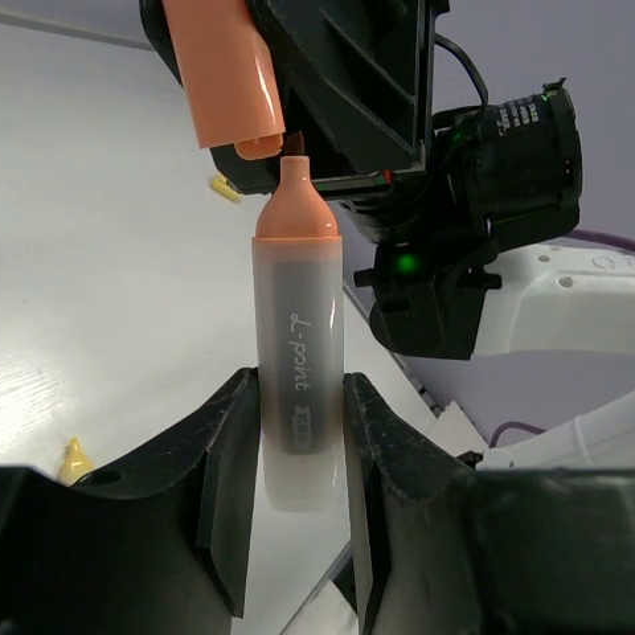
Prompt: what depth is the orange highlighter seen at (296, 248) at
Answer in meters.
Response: 0.132 meters from the camera.

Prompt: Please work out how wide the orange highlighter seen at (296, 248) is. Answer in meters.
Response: I'd say 0.023 meters.

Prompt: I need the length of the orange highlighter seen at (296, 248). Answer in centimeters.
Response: It comes to about 9.7 centimeters.

